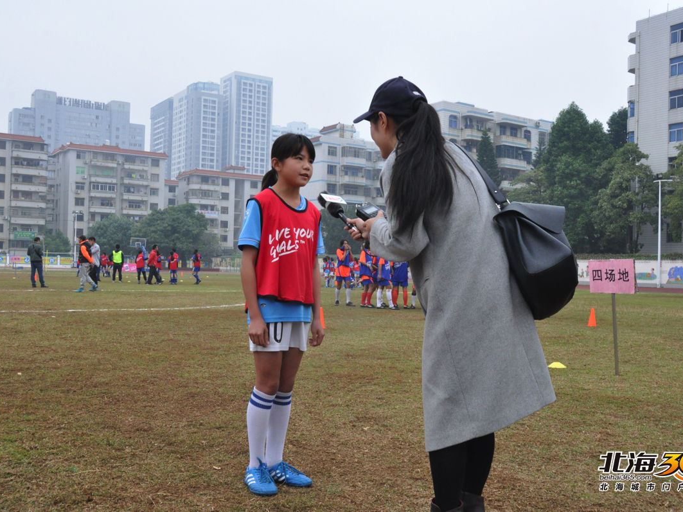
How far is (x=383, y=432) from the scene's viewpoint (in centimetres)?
459

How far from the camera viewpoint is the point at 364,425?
4768 millimetres

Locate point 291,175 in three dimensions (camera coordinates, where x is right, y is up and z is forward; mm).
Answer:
(-300, 482, 3541)

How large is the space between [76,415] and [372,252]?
3622 millimetres

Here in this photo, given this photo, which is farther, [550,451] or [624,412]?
[624,412]

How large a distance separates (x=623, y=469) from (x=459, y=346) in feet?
8.14

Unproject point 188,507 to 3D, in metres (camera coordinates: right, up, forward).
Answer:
(-0.81, -1.33, 3.12)

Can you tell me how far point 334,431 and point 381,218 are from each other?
8.71 ft

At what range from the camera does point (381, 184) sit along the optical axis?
2383 millimetres

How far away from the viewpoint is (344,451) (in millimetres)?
4137

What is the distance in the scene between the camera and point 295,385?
618 centimetres

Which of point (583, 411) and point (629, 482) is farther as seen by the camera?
point (583, 411)

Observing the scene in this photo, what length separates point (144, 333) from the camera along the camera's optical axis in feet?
33.1

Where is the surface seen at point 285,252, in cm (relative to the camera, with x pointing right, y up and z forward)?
(-33, 2, 349)

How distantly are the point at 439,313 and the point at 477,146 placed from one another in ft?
257

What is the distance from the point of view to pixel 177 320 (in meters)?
12.3

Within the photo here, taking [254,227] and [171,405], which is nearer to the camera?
[254,227]

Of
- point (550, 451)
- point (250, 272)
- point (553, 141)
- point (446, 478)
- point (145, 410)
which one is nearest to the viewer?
point (446, 478)

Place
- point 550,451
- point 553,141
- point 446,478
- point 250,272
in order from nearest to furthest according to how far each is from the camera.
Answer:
point 446,478 → point 250,272 → point 550,451 → point 553,141

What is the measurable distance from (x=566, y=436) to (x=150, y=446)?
3091 mm

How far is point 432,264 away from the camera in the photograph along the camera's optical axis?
89.7 inches

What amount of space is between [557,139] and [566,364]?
178ft

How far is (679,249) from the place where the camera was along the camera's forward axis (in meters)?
47.6
